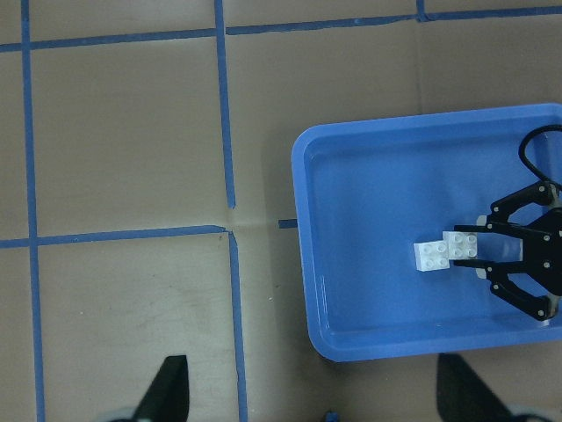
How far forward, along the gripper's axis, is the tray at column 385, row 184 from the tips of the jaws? 337 mm
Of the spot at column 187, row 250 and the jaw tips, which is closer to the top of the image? the spot at column 187, row 250
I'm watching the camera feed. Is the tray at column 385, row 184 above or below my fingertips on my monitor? above
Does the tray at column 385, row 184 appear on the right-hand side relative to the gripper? yes
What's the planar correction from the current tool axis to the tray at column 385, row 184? right by 110 mm; up by 56 mm
